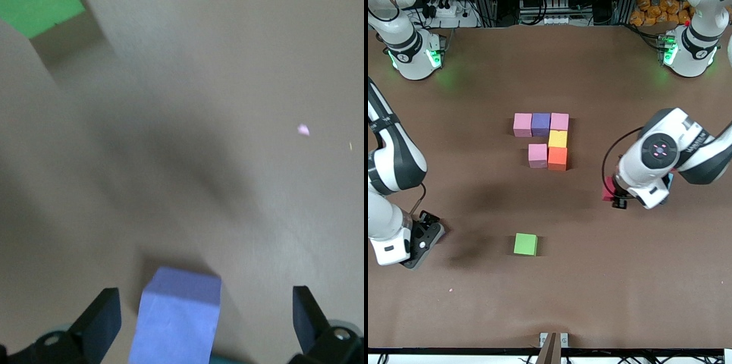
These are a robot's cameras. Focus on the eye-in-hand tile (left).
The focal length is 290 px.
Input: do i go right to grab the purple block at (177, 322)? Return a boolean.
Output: False
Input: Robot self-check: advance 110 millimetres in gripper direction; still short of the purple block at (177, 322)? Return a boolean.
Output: False
